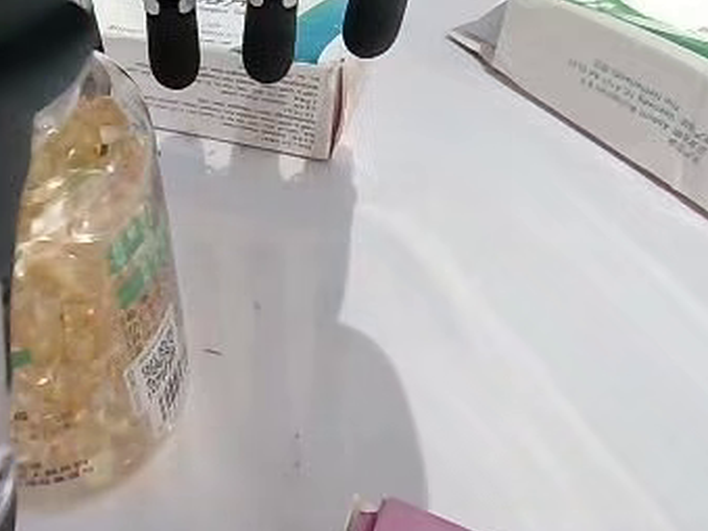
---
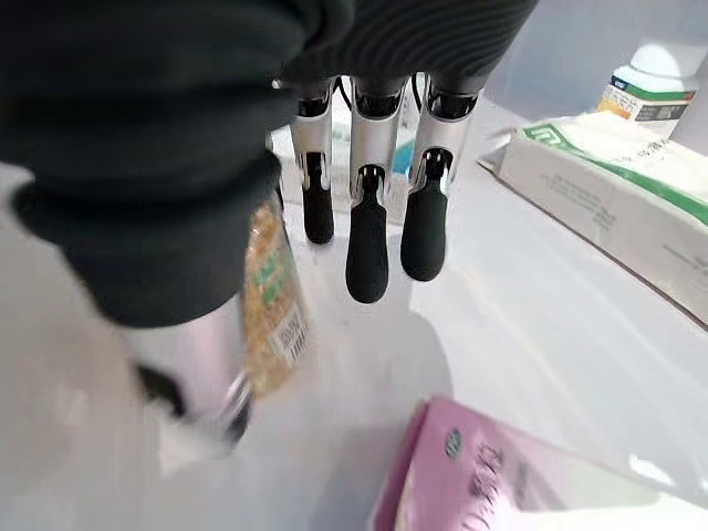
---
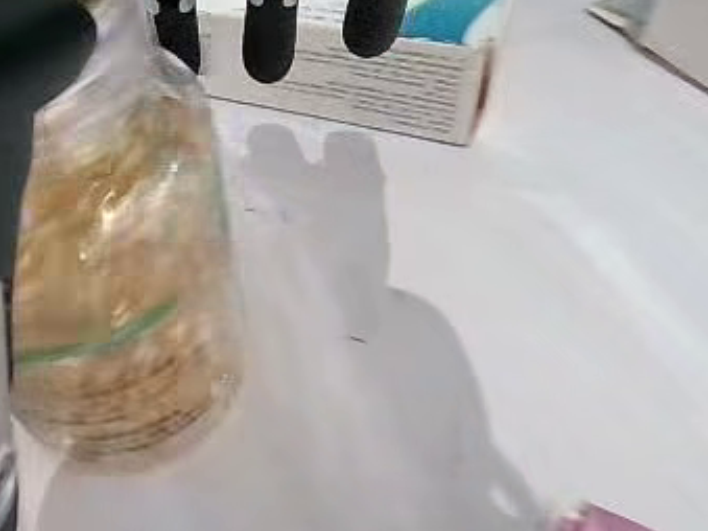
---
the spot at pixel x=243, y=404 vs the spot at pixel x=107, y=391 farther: The spot at pixel x=243, y=404
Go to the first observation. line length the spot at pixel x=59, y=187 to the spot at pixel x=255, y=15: 7.8 cm
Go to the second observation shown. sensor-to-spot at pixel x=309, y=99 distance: 10.2 cm
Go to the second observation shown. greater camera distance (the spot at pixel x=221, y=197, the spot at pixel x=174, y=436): The spot at pixel x=174, y=436
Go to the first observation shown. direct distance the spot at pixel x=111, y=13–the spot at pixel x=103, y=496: 14.0 cm
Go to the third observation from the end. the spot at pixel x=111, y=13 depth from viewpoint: 18.5 cm
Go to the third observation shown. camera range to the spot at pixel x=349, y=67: 19.0 cm
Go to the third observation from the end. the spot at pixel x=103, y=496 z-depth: 12.6 cm
